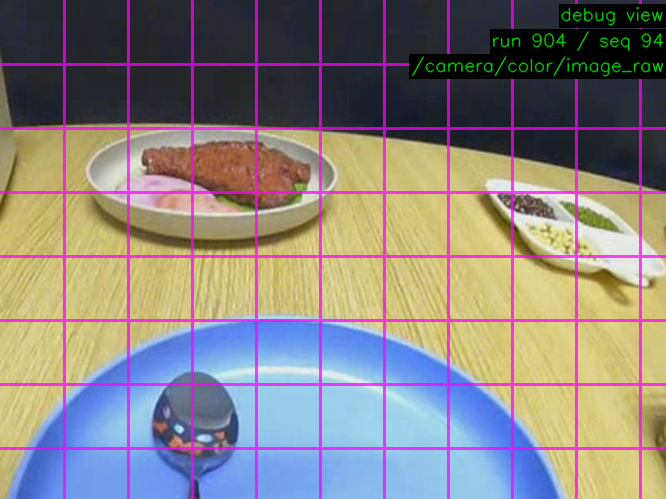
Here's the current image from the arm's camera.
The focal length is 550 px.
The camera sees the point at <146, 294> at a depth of 30.3 cm.
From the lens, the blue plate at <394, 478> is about 20.3 cm away.
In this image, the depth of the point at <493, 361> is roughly 29.3 cm.
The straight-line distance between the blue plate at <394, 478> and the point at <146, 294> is 18.5 cm.
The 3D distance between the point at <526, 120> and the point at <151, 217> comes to 59.3 cm.
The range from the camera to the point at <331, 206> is 44.9 cm.
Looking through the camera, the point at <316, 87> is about 70.0 cm away.
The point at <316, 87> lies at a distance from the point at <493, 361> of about 52.2 cm.
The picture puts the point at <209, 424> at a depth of 19.9 cm.
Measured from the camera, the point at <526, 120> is 73.5 cm away.
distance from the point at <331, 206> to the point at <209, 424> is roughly 28.1 cm
